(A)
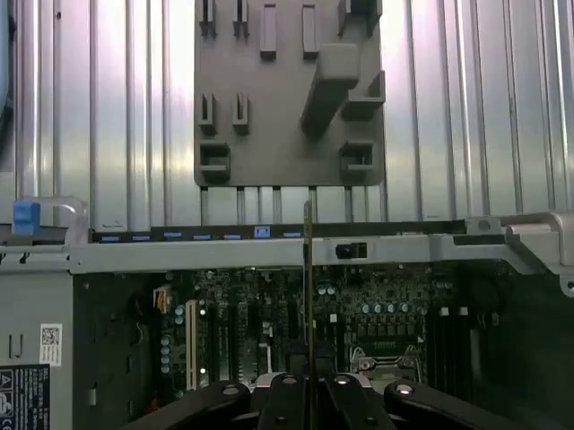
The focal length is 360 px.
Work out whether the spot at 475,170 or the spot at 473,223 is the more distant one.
I think the spot at 475,170.
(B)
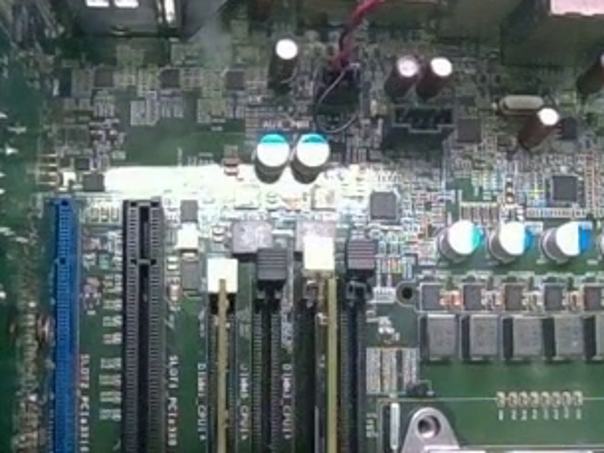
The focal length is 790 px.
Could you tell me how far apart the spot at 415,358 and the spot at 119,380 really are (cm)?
I'd say 7.1cm.
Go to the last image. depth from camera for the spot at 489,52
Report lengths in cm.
Maybe 20.5cm.
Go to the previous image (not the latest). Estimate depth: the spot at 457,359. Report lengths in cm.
37.0cm.
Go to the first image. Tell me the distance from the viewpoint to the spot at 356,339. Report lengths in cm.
I'd say 36.9cm.
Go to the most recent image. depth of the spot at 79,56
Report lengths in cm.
Roughly 19.5cm.
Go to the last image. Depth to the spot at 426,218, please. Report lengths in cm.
The camera is 19.6cm from the spot at 426,218.
